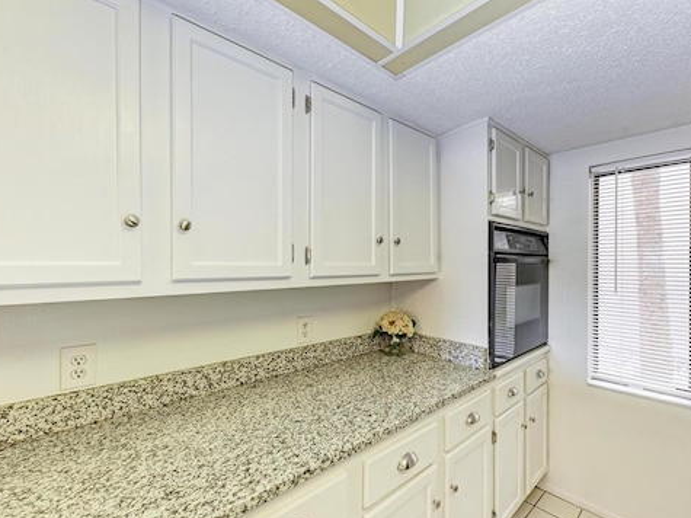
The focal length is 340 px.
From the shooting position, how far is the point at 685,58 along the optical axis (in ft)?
3.36

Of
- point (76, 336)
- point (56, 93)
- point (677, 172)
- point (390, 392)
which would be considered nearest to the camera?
point (56, 93)

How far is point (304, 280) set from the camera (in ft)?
4.23

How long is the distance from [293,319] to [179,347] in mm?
469

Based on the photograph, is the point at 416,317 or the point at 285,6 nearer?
the point at 285,6

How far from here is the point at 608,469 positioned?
1758 millimetres

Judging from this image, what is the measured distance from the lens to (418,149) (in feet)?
5.55

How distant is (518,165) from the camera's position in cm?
176

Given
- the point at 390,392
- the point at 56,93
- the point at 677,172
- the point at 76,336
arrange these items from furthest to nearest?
the point at 677,172, the point at 390,392, the point at 76,336, the point at 56,93

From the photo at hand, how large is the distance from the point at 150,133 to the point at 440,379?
1.37 metres

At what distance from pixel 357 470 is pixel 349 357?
0.77 meters

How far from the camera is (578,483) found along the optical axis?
187 centimetres

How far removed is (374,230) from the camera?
1.50m

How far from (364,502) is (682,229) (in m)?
1.95

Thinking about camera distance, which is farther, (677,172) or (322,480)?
(677,172)

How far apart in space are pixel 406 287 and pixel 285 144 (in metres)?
1.09

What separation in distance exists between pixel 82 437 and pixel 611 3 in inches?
73.3

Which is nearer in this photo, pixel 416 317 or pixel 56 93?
pixel 56 93

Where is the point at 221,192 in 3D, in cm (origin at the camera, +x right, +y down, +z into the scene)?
(-38, -21, 109)

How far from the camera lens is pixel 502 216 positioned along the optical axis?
1642mm

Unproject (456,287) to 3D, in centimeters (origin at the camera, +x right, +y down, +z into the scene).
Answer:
(59, 15, 171)

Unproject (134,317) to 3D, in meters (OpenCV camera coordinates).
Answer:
(-0.69, 0.20, 1.18)

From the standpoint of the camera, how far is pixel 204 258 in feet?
3.48
